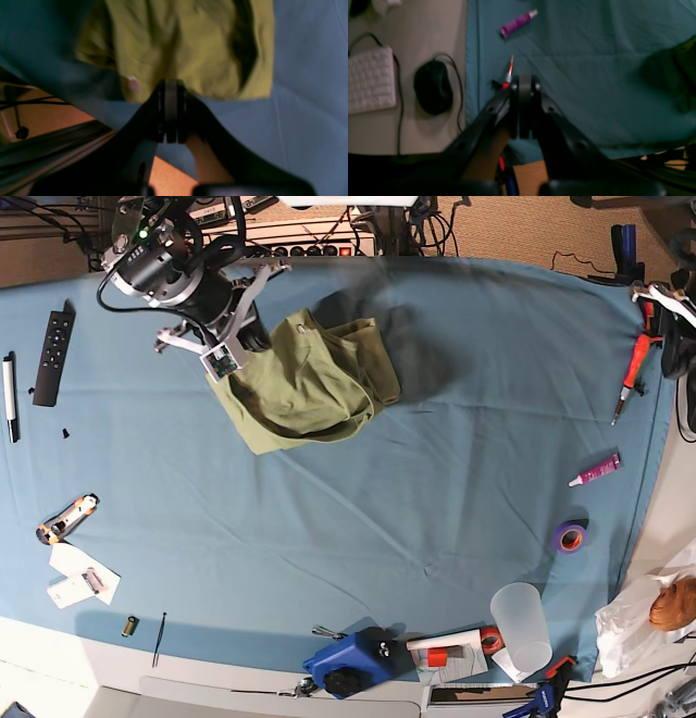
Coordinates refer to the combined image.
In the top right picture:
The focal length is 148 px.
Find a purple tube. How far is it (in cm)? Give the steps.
Pixel: (517, 23)
Endpoints: (500, 34), (537, 11)
Size in the image = √((537 - 500)² + (34 - 11)²) = 44 px
Real size ≈ 9.2 cm
Depth = focal length · real size / size in the image = 148 · 9.2 / 44 = 30.9 cm
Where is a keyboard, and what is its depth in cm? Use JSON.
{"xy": [370, 78], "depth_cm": 29.3}
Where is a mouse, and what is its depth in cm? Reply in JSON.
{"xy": [433, 87], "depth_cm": 26.6}
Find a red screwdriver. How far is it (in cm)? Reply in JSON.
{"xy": [509, 71], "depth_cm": 29.1}
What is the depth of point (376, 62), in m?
0.294
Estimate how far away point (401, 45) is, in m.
0.322
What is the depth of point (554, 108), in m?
0.083
